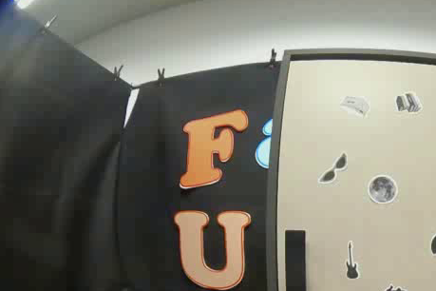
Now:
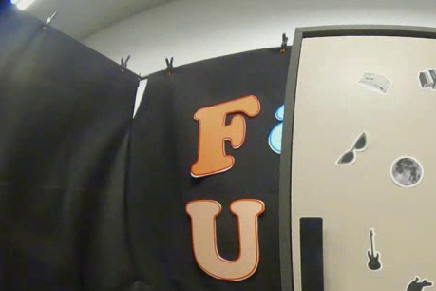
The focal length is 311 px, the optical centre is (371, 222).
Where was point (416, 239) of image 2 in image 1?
[390, 251]
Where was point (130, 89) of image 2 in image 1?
[122, 99]
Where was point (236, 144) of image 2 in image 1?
[223, 157]
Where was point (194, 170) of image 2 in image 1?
[182, 182]
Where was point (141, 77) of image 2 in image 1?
[133, 87]
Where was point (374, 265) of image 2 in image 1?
[352, 275]
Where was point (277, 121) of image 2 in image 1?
[265, 136]
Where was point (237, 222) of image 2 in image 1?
[224, 233]
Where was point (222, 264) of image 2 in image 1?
[209, 274]
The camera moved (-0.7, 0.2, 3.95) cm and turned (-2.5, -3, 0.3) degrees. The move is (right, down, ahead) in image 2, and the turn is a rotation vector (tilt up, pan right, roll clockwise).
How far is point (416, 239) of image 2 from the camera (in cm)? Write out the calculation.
Same point in image 1: (390, 251)
Lens distortion: too large to triangulate
Depth ~ 39.5 cm
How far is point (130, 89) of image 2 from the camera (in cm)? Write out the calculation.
Same point in image 1: (122, 99)
Lens distortion: too large to triangulate
Depth ~ 94.0 cm
